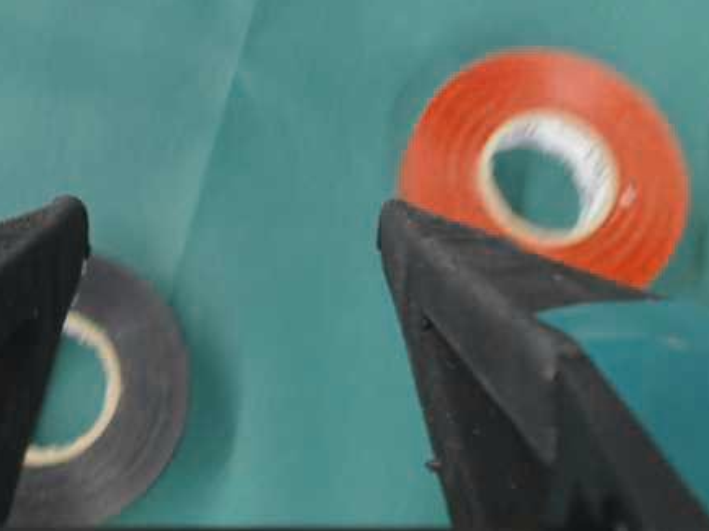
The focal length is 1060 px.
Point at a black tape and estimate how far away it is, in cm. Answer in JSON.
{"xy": [87, 489], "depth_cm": 25.1}
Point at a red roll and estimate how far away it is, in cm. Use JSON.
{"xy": [558, 103], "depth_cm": 28.9}
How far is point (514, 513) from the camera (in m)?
0.115
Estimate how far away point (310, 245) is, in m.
0.290
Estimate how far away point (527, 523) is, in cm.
11.4
